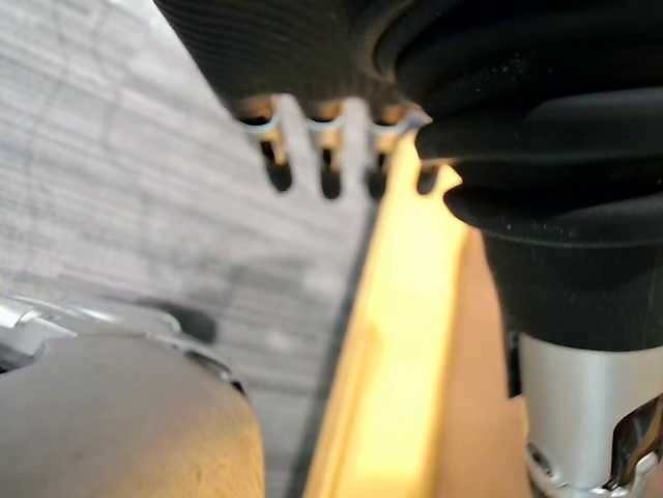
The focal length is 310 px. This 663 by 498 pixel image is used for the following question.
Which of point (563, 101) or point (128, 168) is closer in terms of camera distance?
point (563, 101)

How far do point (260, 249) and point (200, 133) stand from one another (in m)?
0.231

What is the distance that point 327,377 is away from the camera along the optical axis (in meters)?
0.611

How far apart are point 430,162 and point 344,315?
23.19 inches

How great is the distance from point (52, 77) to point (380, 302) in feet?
2.006

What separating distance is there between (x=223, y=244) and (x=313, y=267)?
173mm

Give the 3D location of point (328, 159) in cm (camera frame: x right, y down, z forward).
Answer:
(-0.6, -5.1, 16.1)

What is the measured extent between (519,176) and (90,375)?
211 mm

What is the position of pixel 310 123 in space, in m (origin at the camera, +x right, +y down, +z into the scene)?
(-0.011, -0.050, 0.117)

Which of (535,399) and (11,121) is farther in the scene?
(11,121)

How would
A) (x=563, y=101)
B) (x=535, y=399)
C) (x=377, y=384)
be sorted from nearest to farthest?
(x=563, y=101) < (x=535, y=399) < (x=377, y=384)

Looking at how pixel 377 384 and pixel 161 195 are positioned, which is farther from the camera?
pixel 161 195

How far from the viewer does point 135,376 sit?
0.504ft

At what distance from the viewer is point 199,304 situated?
1.721 ft

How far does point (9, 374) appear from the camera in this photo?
14.5 cm

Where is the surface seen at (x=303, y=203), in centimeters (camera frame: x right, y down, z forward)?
(-7.6, -10.9, 62.7)

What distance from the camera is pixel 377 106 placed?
0.308 feet

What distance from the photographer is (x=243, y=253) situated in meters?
0.565

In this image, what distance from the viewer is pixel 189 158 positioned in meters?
0.544

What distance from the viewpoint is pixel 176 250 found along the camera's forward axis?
1.703 ft

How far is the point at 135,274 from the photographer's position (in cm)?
49.1

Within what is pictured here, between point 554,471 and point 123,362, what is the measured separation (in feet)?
0.614

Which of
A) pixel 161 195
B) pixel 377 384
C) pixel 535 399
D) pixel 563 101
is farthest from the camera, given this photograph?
pixel 161 195
